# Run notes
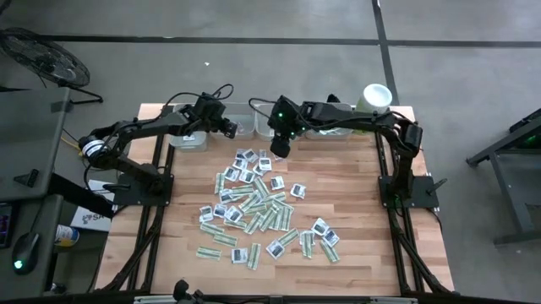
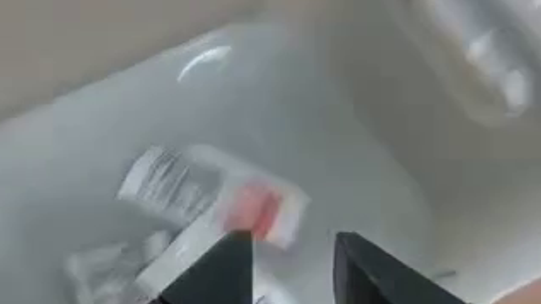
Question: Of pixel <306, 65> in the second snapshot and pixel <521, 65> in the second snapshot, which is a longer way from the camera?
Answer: Given pixel <306, 65> in the second snapshot and pixel <521, 65> in the second snapshot, the farther one from the lens is pixel <306, 65> in the second snapshot.

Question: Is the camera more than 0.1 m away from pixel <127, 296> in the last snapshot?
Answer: yes

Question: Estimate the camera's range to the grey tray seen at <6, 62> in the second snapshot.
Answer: The camera's distance to the grey tray seen at <6, 62> in the second snapshot comes out to 0.159 m.

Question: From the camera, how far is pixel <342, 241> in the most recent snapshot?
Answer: Seen from the camera, pixel <342, 241> in the most recent snapshot lies at a depth of 0.102 m.

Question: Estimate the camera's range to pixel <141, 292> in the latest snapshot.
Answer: The estimated depth of pixel <141, 292> in the latest snapshot from the camera is 0.172 m.

